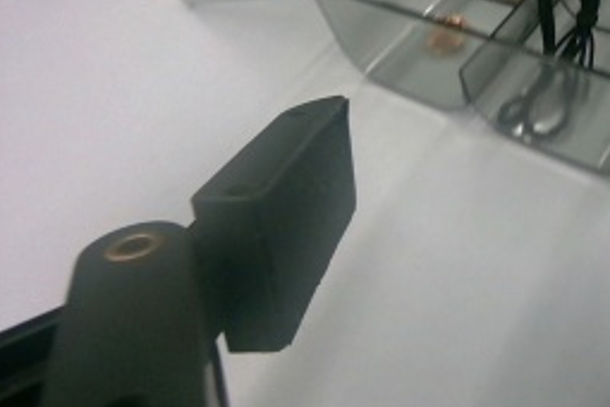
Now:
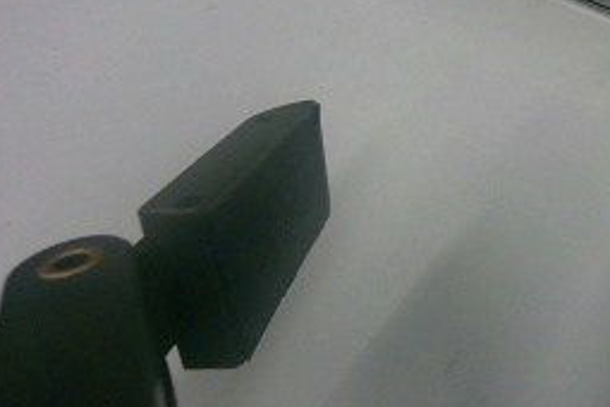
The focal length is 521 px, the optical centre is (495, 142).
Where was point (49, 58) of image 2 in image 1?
[11, 271]
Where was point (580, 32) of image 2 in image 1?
[534, 186]
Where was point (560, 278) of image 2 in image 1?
out of view
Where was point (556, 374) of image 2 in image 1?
out of view
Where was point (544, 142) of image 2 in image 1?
[501, 334]
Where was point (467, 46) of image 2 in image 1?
[420, 216]
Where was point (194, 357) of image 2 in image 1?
on the gripper
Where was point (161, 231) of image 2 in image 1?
on the gripper
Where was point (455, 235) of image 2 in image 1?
out of view
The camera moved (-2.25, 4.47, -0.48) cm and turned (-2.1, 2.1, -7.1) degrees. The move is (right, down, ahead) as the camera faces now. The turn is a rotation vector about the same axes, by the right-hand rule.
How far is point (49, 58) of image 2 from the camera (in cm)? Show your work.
Same point in image 1: (11, 271)
Lens distortion: small
Corrected for the turn = (11, 271) rotated by (2.1, -2.1, 7.1) degrees = (-34, 192)
Disparity in y = 192 - 58 = 134 px
Pixels from centre = 192 - 142 = 50 px
Depth = (focal length * move down - pixels from centre * move ahead) / disparity = (521 * 4.47 - 50 * (-0.48)) / 134 = (2328.87 - (-24)) / 134 = 2352.87 / 134 = 17.6 cm
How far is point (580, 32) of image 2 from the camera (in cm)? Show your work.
Same point in image 1: (534, 186)
Lens distortion: small
Corrected for the turn = (534, 186) rotated by (2.1, -2.1, 7.1) degrees = (510, 170)
Disparity in y = 170 - 32 = 138 px
Pixels from centre = 170 - 142 = 28 px
Depth = (focal length * move down - pixels from centre * move ahead) / disparity = (521 * 4.47 - 28 * (-0.48)) / 138 = (2328.87 - (-13.44)) / 138 = 2342.31 / 138 = 17.0 cm
